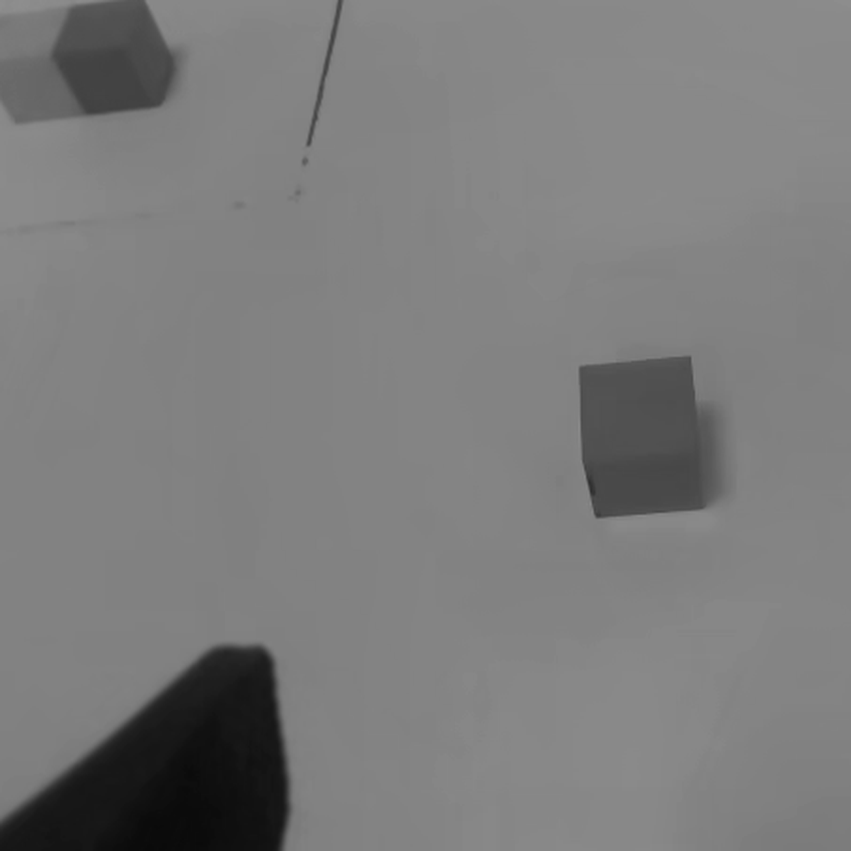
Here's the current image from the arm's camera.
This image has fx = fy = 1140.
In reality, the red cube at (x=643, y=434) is 0.039 m wide.
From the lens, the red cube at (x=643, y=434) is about 0.368 m away.
